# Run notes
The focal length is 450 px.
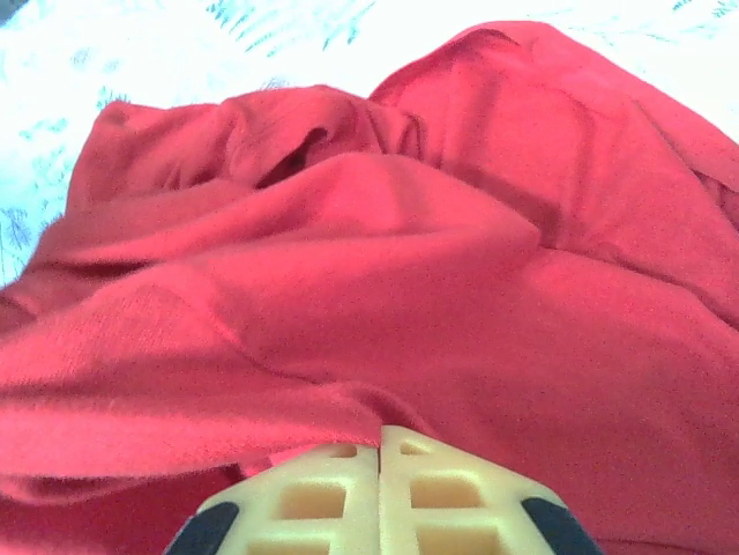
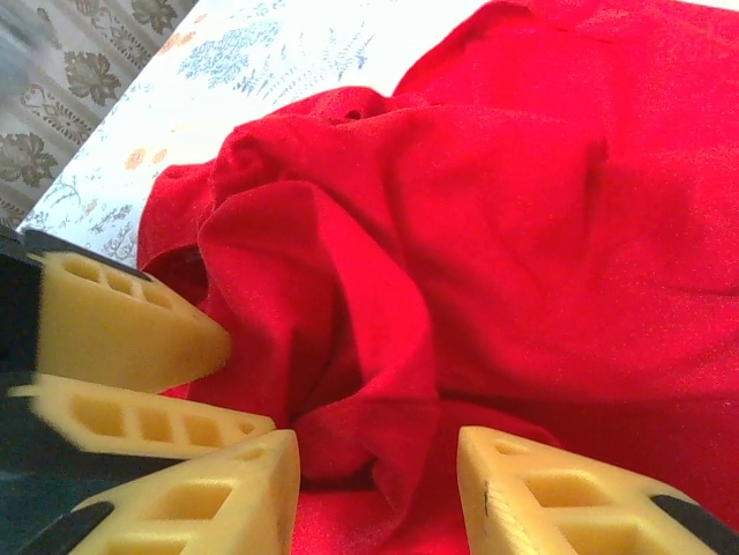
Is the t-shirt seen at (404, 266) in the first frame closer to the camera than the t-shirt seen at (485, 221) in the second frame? yes
